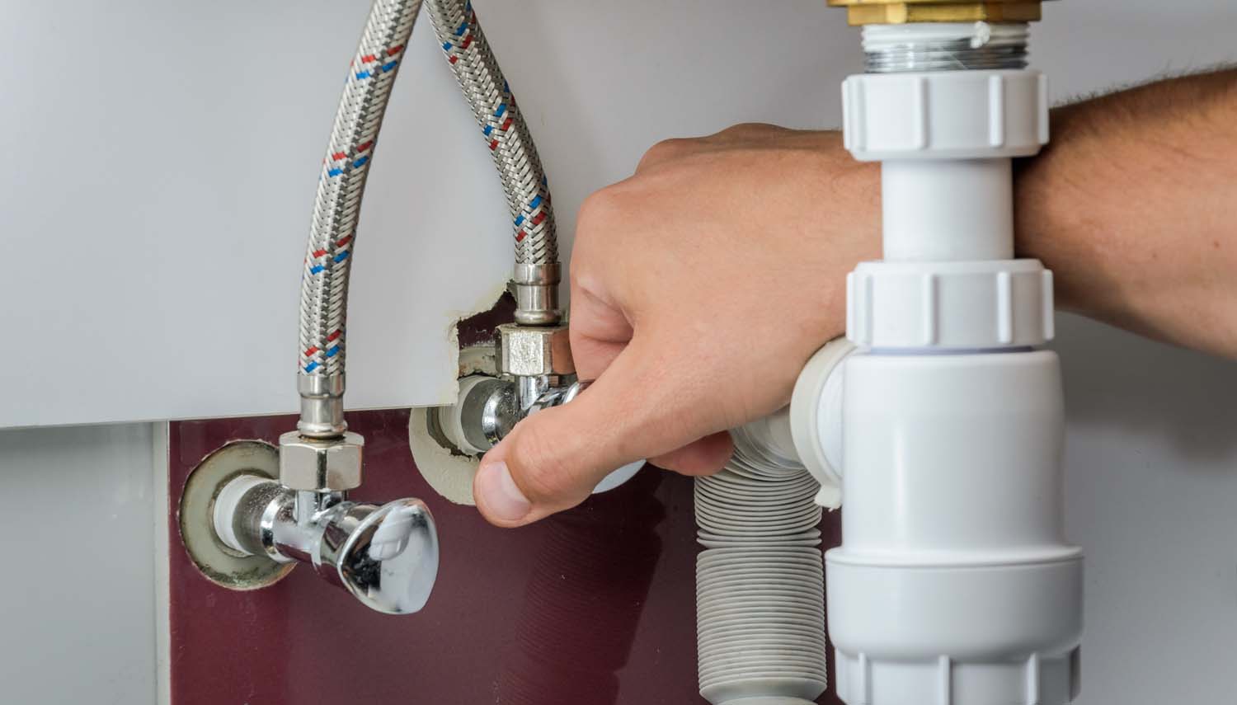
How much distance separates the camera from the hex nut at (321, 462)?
about 22.2 inches
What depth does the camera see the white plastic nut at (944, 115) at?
about 17.8 inches
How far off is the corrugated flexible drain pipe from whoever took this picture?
about 25.6 inches
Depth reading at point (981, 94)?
about 17.8 inches
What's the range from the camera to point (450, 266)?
about 24.5 inches
